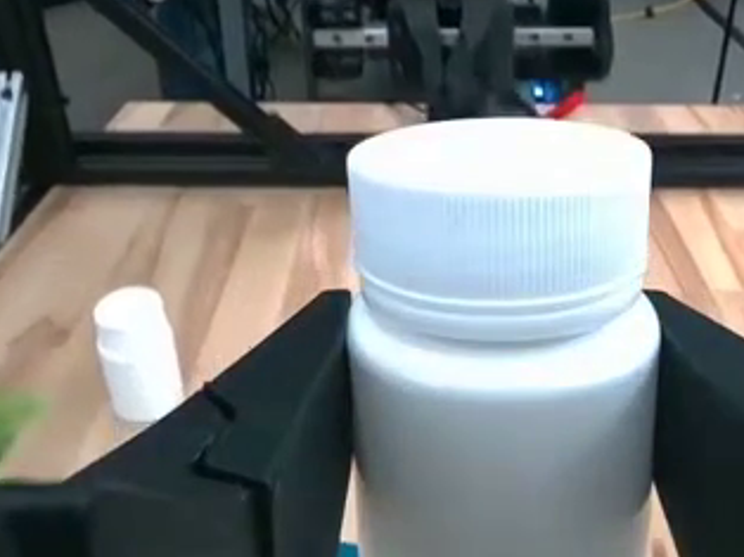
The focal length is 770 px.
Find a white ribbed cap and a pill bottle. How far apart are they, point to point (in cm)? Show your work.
White ribbed cap: at (501, 202), depth: about 7.4 cm
Pill bottle: at (505, 335), depth: about 7.8 cm
Gap in the image plane: about 1.3 cm
Depth gap = 7.8 - 7.4 = 0.4 cm
Distance = sqrt(gap in the image plane^2 + depth gap^2) = sqrt(1.3^2 + 0.4^2) = 1.4 cm
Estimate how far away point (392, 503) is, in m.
0.087
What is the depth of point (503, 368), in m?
0.078
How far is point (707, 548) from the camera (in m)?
0.082
